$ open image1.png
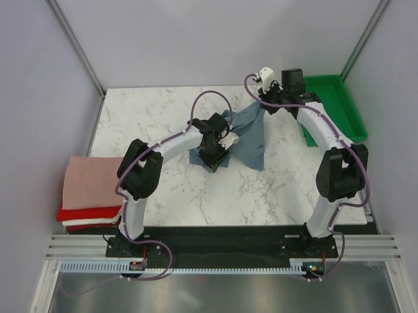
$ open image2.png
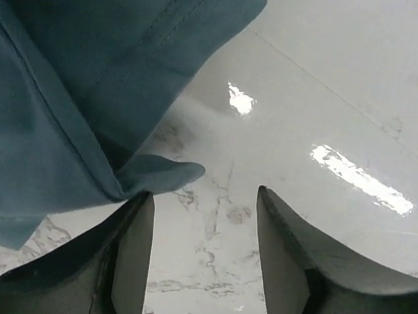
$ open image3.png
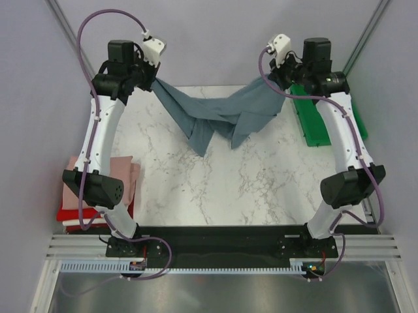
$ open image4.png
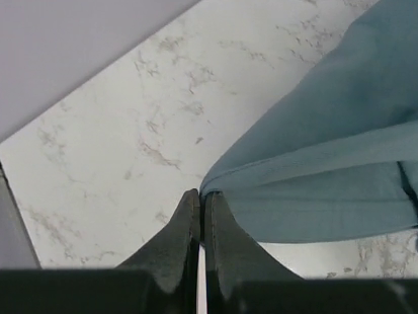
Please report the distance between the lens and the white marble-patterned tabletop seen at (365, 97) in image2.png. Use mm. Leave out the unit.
179
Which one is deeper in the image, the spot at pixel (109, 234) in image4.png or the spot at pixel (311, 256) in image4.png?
spot at pixel (109, 234) in image4.png
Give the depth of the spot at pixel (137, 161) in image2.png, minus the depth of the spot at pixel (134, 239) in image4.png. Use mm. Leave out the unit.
-369
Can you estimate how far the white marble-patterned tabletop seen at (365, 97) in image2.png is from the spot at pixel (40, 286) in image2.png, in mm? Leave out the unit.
158
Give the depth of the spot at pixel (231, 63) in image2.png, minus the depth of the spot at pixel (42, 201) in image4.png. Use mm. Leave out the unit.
-417
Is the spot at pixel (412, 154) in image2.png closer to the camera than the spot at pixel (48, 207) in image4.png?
yes
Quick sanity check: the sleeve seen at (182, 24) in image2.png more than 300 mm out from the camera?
no
